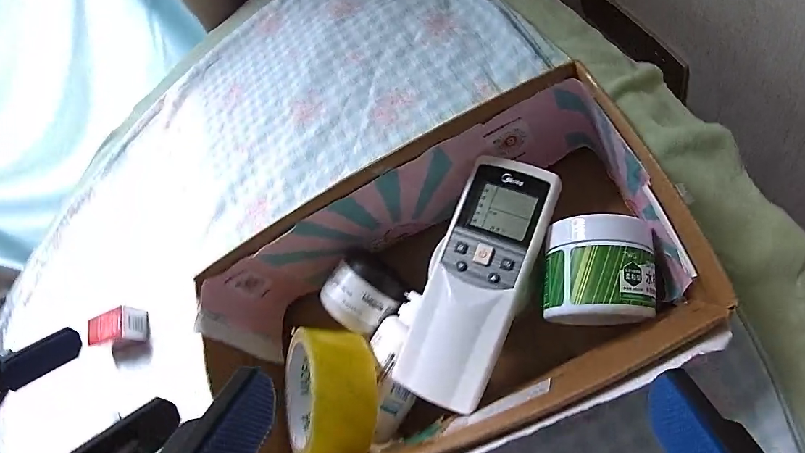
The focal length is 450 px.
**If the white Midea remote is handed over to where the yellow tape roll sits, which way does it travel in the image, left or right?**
left

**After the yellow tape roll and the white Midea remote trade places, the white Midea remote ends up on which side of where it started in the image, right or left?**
left

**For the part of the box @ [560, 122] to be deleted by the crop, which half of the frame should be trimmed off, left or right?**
right

